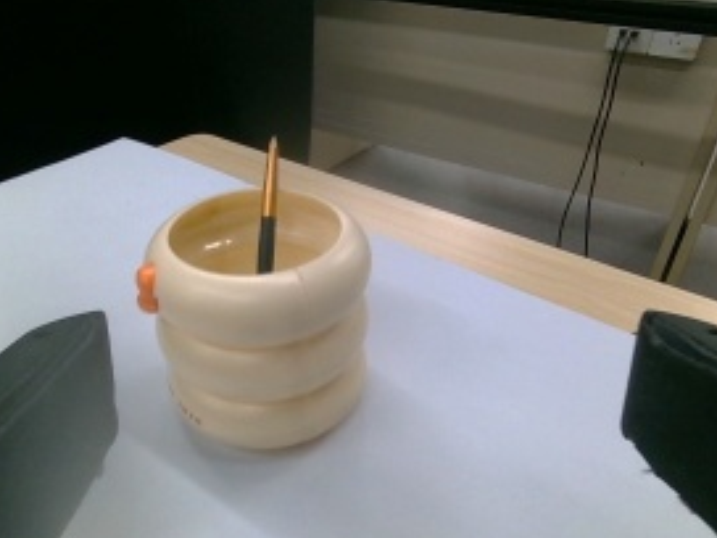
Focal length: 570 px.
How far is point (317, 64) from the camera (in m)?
1.71
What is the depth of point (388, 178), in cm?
207.5
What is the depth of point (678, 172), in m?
1.28
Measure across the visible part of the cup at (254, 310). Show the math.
Actual span: about 12.4 cm
Edges: (254, 191), (254, 447)
Span in pixels = 447 - 191 = 256 px
